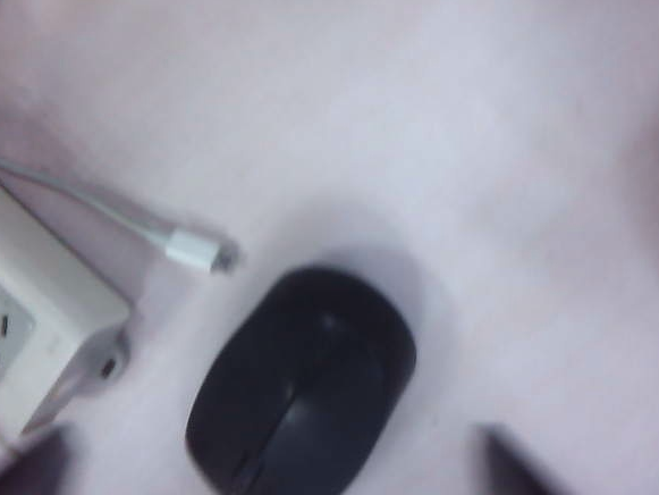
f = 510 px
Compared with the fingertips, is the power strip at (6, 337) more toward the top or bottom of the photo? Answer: The power strip at (6, 337) is closer to the top edge than the fingertips.
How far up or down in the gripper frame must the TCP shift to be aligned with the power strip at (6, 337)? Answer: Shift 2 inches down.
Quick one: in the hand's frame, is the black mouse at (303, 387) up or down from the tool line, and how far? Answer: Go 2 inches down.
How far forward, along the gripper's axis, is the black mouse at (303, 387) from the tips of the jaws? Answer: It's 2 inches.
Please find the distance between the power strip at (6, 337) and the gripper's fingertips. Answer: Around 6 inches to the power strip at (6, 337).
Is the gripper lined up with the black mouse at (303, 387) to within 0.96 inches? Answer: No.
